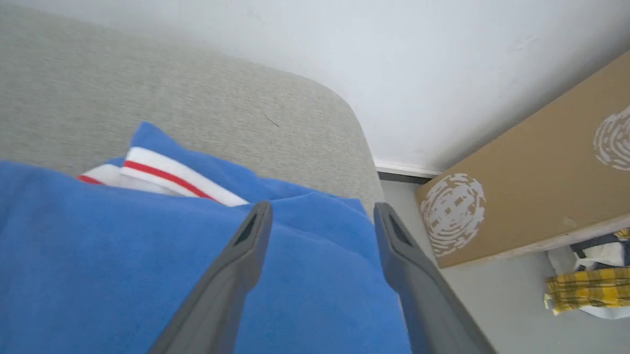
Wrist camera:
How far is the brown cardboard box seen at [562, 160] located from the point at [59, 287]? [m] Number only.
0.692
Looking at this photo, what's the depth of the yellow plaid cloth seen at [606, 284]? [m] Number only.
0.581
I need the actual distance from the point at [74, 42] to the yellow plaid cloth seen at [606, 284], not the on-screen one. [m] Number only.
1.044
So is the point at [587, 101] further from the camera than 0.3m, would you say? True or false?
true
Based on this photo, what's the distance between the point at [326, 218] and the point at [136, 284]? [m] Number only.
0.117
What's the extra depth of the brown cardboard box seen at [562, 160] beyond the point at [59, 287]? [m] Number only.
0.368
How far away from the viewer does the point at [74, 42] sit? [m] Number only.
0.227
